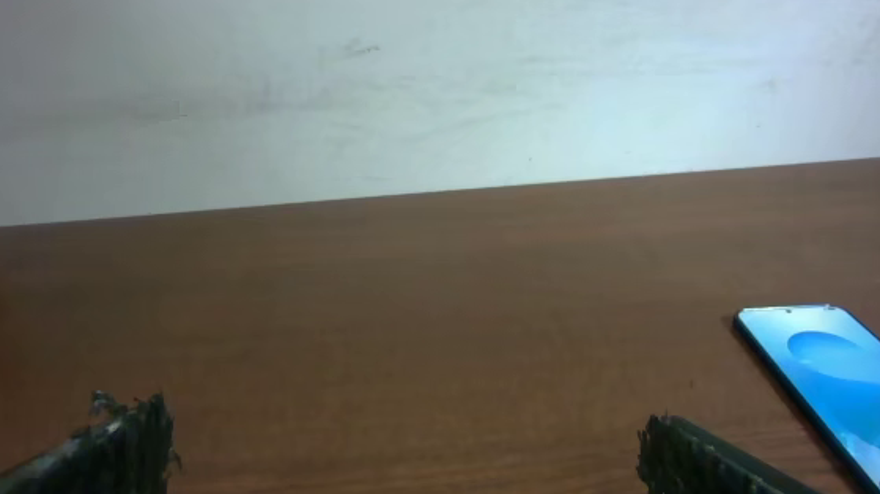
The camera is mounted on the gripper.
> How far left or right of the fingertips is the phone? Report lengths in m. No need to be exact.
0.26 to the right
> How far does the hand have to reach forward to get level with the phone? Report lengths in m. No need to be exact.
0.17
